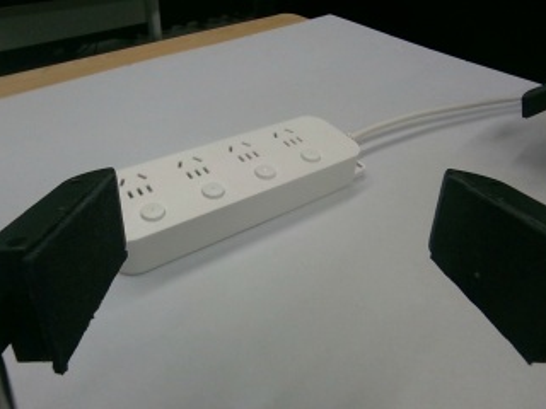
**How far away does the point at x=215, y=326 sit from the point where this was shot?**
208 millimetres

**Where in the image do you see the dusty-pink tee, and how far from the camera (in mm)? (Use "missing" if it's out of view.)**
missing

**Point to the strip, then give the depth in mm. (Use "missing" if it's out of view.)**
x=231, y=181, 253 millimetres

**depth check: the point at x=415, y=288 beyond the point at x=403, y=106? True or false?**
false

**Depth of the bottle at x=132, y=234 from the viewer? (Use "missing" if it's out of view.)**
missing

